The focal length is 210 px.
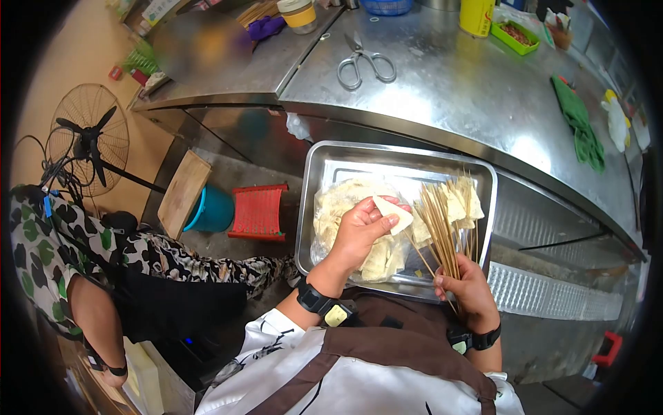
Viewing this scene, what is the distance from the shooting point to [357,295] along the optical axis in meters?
0.379

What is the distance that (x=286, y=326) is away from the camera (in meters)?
0.292

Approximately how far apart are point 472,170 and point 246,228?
0.895 meters

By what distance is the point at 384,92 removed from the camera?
1.118 feet

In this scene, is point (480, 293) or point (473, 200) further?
point (473, 200)

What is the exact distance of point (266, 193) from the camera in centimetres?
91.9

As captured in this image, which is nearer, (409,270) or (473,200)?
(473,200)

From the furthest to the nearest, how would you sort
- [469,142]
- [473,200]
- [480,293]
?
[469,142], [473,200], [480,293]

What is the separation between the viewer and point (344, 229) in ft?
1.003

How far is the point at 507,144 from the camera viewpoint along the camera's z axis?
0.846ft

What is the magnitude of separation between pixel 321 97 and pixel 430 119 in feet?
0.665

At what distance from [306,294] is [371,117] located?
0.437 m

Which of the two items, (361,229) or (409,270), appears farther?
(409,270)

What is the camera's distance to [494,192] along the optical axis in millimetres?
319

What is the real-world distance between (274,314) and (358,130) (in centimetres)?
47.1

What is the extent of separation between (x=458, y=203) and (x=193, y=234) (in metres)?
1.778

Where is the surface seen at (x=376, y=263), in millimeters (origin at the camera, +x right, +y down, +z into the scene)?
(89, 128, 418)

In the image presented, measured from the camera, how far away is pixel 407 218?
11.83 inches

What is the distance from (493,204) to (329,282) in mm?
328

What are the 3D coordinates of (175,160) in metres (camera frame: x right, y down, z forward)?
(-1.347, -0.342, 1.427)

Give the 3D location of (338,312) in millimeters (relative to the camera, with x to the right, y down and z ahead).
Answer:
(7, 165, 283)

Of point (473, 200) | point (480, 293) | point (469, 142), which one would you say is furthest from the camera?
point (469, 142)

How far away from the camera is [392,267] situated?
0.402 m
